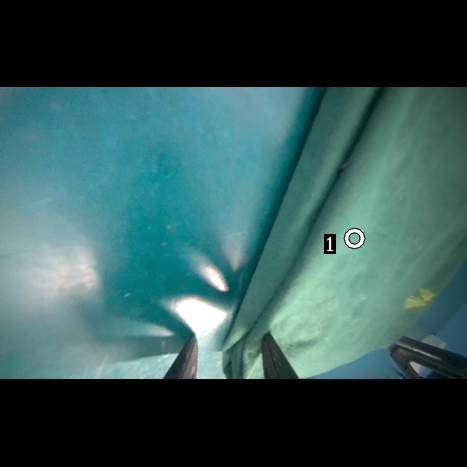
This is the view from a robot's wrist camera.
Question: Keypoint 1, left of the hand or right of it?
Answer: right

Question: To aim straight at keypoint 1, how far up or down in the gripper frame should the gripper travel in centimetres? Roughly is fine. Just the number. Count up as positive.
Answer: 5

